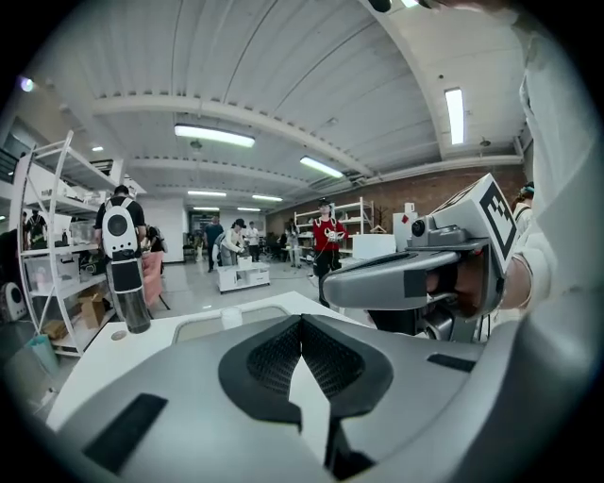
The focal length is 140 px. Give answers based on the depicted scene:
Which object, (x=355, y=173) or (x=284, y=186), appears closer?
(x=355, y=173)

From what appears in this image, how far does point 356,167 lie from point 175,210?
20.320 ft

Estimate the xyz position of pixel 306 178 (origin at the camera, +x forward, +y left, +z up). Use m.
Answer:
(4.297, -0.160, 1.993)

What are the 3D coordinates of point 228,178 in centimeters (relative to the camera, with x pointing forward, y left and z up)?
(416.1, 236.2, 205.9)

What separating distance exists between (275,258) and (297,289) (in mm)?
2643

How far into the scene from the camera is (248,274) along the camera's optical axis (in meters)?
2.556

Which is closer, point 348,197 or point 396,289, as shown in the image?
point 396,289

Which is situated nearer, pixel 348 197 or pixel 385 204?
pixel 385 204

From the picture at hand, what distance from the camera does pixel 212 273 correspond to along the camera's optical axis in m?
3.188

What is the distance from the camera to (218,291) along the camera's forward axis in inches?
87.07

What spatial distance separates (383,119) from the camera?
5.521 ft

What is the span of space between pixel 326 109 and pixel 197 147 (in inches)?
107.87

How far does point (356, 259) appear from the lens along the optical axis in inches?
55.66

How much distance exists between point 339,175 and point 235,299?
3.346m

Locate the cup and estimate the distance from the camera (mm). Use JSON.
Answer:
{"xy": [232, 319], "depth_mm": 299}

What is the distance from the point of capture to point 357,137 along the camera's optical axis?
2.241 meters

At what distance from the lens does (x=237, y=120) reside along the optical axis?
163.1 cm

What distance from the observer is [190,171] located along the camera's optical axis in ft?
11.130
